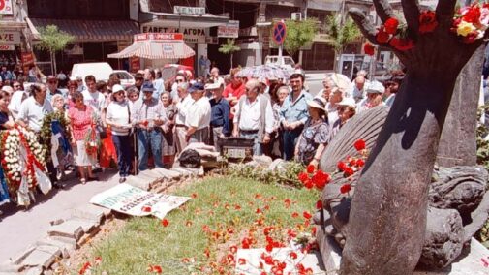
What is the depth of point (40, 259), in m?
4.195
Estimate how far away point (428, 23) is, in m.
2.238
